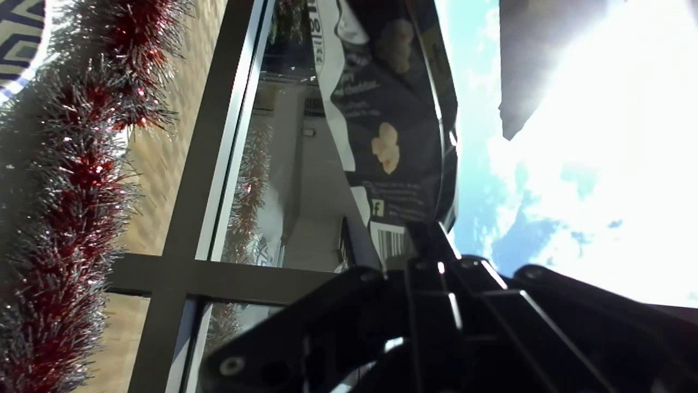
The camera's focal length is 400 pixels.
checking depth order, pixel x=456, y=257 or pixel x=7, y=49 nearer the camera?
pixel x=456, y=257
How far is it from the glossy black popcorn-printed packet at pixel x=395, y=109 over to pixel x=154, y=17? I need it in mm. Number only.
401
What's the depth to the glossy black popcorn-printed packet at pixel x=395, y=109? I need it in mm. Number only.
144
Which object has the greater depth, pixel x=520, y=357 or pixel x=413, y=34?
pixel x=413, y=34
